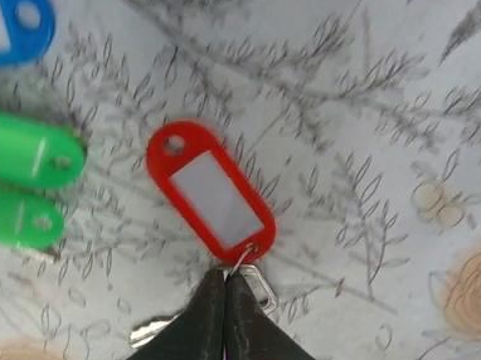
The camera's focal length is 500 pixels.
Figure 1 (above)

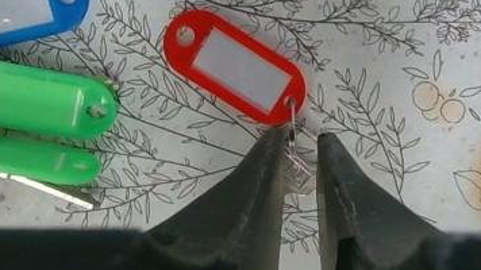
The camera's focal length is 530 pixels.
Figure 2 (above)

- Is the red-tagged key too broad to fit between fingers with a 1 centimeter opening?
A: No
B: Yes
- B
